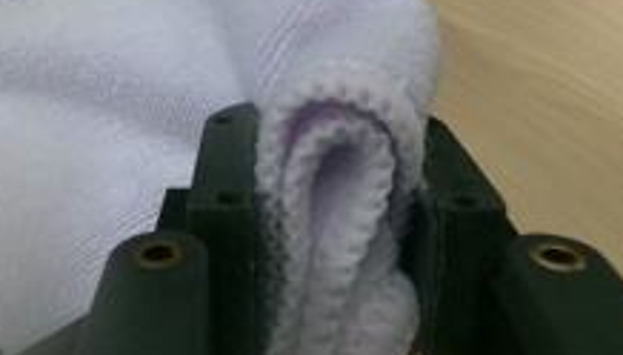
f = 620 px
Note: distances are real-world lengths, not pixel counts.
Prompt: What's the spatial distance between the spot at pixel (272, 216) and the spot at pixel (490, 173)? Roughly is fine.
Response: 0.27 meters.

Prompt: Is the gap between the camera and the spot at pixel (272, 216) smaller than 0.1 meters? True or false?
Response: True.

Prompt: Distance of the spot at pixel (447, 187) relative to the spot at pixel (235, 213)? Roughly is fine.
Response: 0.03 meters.

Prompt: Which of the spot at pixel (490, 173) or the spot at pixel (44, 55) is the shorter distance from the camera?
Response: The spot at pixel (44, 55).

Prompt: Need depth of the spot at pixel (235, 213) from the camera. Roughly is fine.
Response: 0.07 meters.

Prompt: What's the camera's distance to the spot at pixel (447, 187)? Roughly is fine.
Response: 0.08 meters.

